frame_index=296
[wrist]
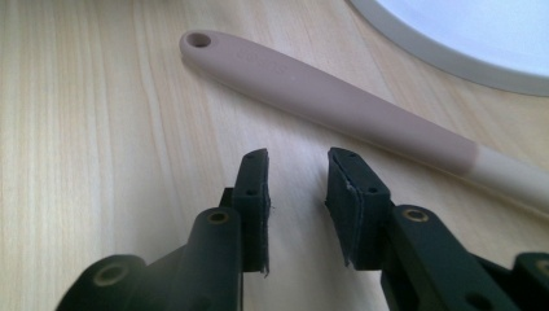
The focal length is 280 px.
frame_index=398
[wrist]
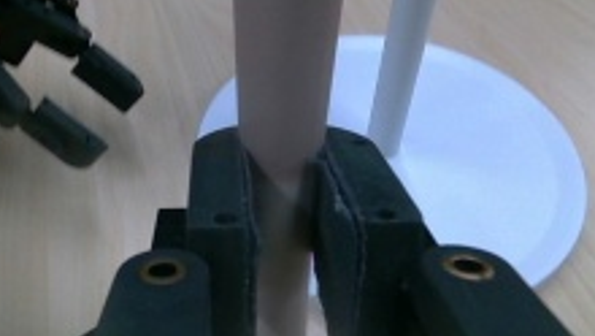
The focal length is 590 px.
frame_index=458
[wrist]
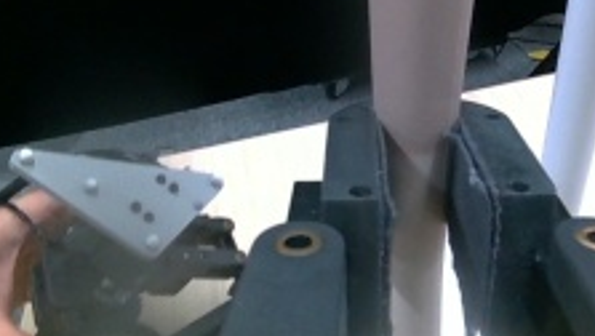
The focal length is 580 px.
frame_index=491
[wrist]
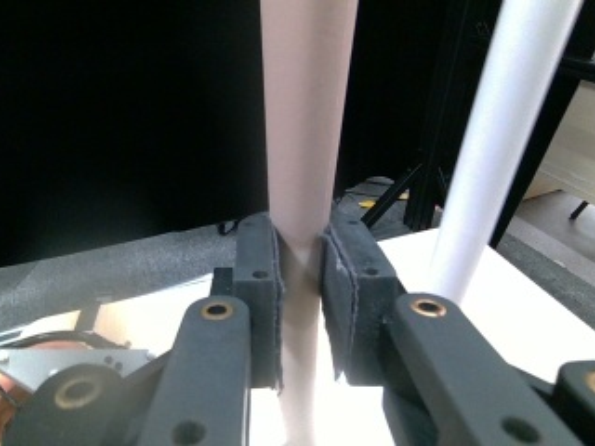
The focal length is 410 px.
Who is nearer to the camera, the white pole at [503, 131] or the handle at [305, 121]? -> It's the handle.
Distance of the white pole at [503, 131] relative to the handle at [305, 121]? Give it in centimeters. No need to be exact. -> Around 9 cm.
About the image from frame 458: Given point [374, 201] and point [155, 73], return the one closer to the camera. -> The closer one is point [374, 201].
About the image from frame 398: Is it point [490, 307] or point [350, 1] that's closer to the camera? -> Point [490, 307] is in front.
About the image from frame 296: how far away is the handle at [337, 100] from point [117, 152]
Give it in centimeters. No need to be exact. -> They're about 10 cm apart.
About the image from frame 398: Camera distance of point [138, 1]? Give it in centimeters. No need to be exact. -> 46 cm from the camera.
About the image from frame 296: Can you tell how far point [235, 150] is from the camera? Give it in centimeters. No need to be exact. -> It's 12 cm away.
